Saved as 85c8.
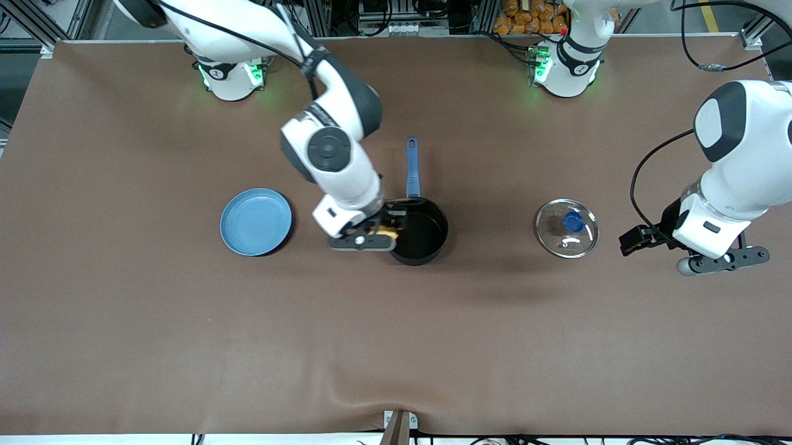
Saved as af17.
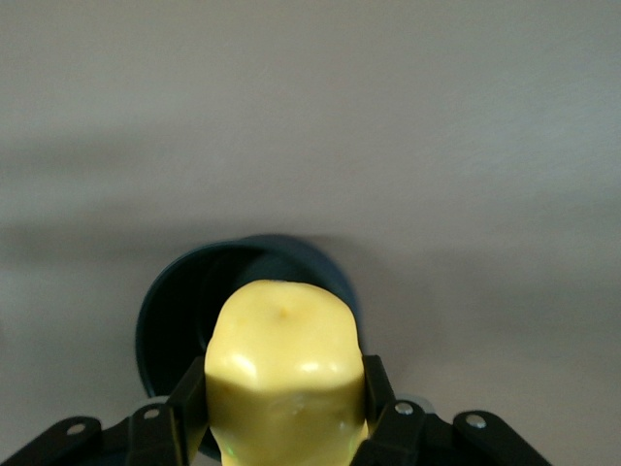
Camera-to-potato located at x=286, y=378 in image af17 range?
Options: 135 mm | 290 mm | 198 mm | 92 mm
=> 135 mm
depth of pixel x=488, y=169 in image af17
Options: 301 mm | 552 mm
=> 301 mm
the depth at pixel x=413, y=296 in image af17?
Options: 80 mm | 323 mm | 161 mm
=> 323 mm
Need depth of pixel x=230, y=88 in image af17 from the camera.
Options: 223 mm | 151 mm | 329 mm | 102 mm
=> 329 mm
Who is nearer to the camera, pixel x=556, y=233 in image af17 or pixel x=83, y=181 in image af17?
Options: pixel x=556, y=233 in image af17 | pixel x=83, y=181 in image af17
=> pixel x=556, y=233 in image af17
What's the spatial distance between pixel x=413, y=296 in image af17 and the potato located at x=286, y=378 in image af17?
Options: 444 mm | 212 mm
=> 212 mm
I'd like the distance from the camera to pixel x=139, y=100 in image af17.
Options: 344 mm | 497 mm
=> 344 mm
